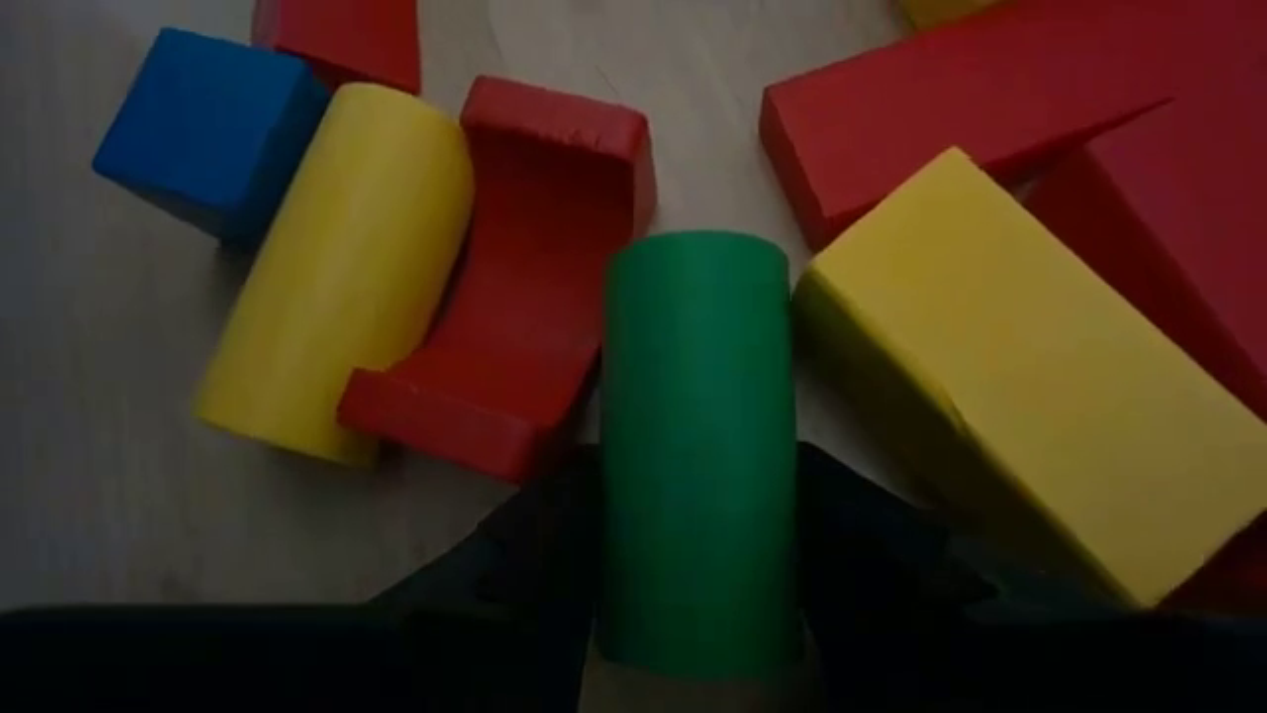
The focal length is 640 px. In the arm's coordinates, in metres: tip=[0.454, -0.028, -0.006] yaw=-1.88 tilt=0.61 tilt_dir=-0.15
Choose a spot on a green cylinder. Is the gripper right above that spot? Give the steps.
Green cylinder: pixel (697, 612)
Where the gripper would land: (697, 474)
Offset right in the image: about 0.001 m
Offset up in the image: about -0.019 m
Image right, in the arm's axes = (cos(yaw), sin(yaw)) = (cos(-1.88), sin(-1.88)) = (-0.304, -0.953)
Image up, in the arm's axes = (-sin(yaw), cos(yaw)) = (0.953, -0.304)
Move = offset right * image right + offset up * image up = 0.001 * (-0.304, -0.953) + (-0.019) * (0.953, -0.304) = (-0.018, 0.005) m
Goal = tip + move = (0.454, -0.028) + (-0.018, 0.005) = (0.436, -0.023) m
Length of the move = sqrt((-0.018)^2 + 0.005^2) = 0.019 m
Lined up (within 0.02 m)? 0.019 < 0.02, so yes
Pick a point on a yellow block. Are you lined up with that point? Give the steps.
Yellow block: pixel (353, 264)
Where the gripper would land: (697, 474)
Offset right in the image: about -0.047 m
Offset up in the image: about 0.028 m
Image right, in the arm's axes = (cos(yaw), sin(yaw)) = (cos(-1.88), sin(-1.88)) = (-0.304, -0.953)
Image up, in the arm's axes = (-sin(yaw), cos(yaw)) = (0.953, -0.304)
Move = offset right * image right + offset up * image up = -0.047 * (-0.304, -0.953) + 0.028 * (0.953, -0.304) = (0.041, 0.036) m
Goal = tip + move = (0.454, -0.028) + (0.041, 0.036) = (0.495, 0.008) m
Length of the move = sqrt(0.041^2 + 0.036^2) = 0.055 m
Lined up (within 0.02 m)? 0.055 >= 0.02, so no
